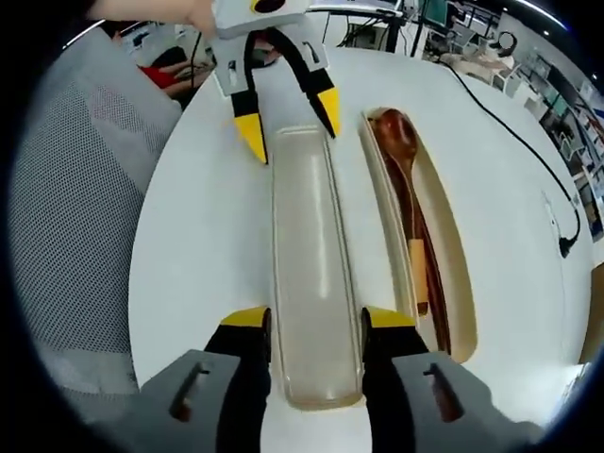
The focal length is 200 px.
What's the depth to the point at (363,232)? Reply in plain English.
Close to 14.7 cm.

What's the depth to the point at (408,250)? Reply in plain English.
Close to 12.8 cm.

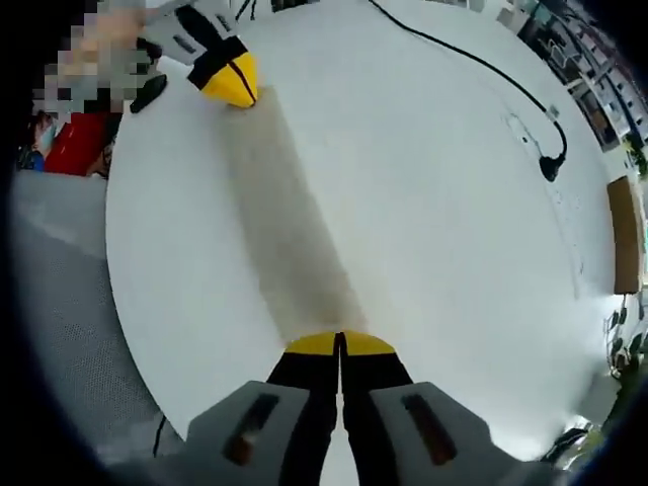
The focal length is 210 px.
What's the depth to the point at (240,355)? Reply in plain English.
Close to 14.8 cm.

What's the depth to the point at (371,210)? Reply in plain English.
Close to 17.0 cm.

